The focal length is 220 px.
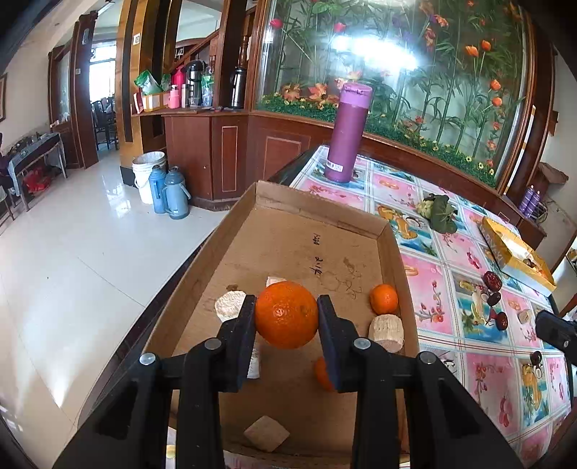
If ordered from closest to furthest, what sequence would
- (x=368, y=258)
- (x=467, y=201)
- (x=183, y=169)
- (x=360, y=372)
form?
(x=360, y=372), (x=368, y=258), (x=467, y=201), (x=183, y=169)

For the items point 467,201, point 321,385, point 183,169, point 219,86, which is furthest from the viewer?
point 183,169

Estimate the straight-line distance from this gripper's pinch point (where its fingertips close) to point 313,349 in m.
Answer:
0.077

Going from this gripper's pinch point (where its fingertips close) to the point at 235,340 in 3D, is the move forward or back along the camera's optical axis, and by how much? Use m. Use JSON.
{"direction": "back", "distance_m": 0.051}

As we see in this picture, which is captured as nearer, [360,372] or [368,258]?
[360,372]

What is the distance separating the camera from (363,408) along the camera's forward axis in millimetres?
46

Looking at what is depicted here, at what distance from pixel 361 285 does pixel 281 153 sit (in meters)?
1.257

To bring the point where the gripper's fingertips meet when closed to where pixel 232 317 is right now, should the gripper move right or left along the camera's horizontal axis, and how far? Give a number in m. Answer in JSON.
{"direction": "left", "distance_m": 0.044}

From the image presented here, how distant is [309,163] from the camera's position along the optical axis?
0.497m

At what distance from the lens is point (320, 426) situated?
4.97 inches

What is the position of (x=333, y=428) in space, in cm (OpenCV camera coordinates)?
(3.6, 14.4, 12.5)

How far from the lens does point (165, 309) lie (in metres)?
0.145

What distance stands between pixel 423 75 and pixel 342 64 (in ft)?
1.614

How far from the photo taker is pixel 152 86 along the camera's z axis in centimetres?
112.2

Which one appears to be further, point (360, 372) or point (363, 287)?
point (363, 287)

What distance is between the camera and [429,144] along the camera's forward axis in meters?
1.058

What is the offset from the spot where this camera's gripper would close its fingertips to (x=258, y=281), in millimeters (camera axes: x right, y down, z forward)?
(-30, 5, 92)

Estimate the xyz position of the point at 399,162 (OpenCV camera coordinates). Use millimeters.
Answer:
(663, -478, 1132)

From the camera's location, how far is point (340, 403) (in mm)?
142

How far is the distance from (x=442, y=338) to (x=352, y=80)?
1328 mm

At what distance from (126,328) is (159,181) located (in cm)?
100.4

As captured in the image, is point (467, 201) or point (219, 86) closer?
point (467, 201)

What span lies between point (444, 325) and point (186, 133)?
62.17 inches

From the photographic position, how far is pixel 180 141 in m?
1.293

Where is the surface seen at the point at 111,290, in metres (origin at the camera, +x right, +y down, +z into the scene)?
(-1.002, 0.270, 0.953)

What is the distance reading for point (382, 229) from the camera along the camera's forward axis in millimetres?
305

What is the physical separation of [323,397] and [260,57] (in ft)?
5.051
